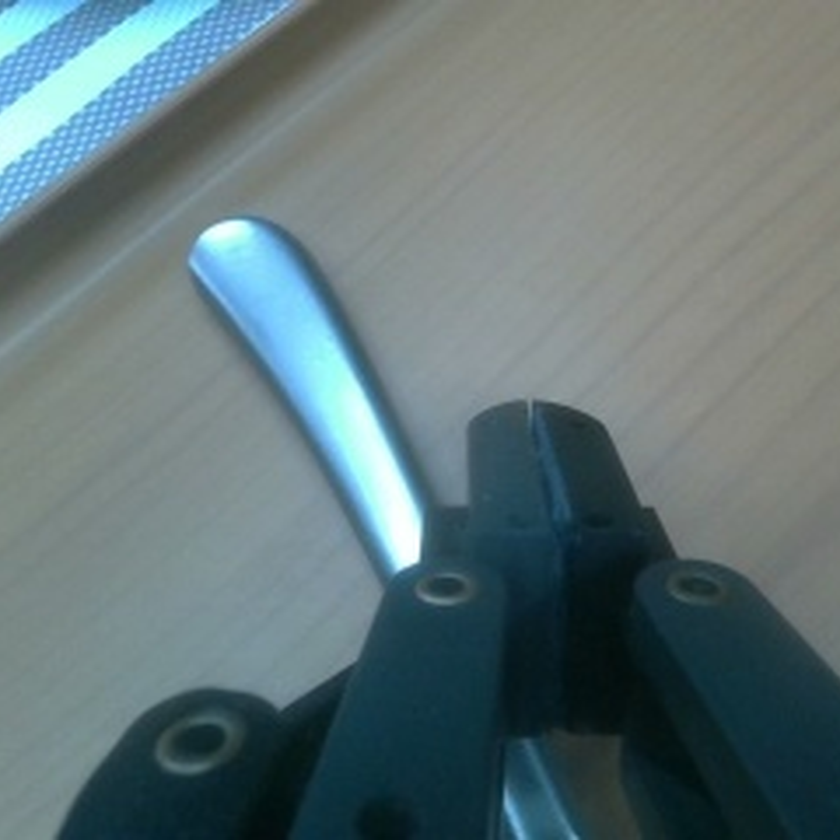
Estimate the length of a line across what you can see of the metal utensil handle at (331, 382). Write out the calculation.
Real size ≈ 1.4 cm
Opposite edges: (288, 410), (365, 361)
Size in the image = √((365 − 288)² + (410 − 361)²) = 91 px
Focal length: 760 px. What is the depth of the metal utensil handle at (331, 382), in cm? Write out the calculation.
Distance from the camera = focal length × real size ÷ size in the image = 760 × 1.4 ÷ 91 = 11.7 cm
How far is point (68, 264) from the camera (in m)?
0.13
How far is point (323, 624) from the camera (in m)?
0.11
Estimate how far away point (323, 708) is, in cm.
6.6
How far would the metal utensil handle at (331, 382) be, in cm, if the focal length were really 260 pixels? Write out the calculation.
Distance from the camera = focal length × real size ÷ size in the image = 260 × 1.4 ÷ 91 = 4.0 cm
